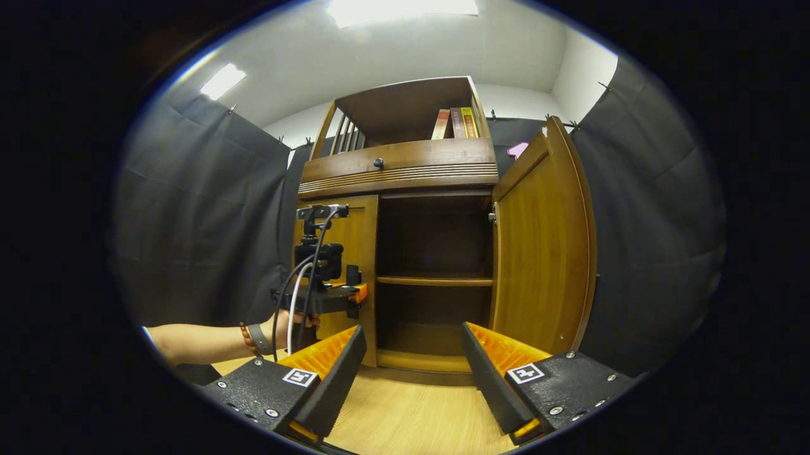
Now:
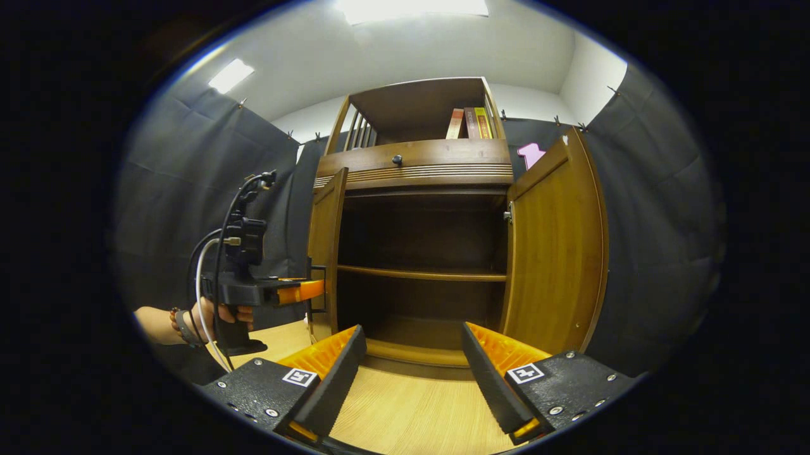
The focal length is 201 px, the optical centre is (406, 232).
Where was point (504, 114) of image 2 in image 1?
[493, 114]
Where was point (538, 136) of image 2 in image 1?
[528, 135]
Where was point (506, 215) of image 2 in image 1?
[491, 216]
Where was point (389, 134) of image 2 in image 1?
[377, 138]
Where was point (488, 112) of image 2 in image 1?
[474, 111]
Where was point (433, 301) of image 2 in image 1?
[424, 305]
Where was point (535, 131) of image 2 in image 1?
[526, 131]
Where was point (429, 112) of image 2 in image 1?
[416, 113]
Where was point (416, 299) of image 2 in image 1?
[407, 303]
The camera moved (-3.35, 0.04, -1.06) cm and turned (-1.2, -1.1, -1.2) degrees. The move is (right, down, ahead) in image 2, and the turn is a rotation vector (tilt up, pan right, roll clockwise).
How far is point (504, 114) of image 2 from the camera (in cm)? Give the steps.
In image 1: (493, 114)
Lens distortion: too large to triangulate
Depth ≈ 95.6 cm
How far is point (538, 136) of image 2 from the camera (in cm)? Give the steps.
In image 1: (528, 135)
Lens distortion: too large to triangulate
Depth ≈ 86.7 cm
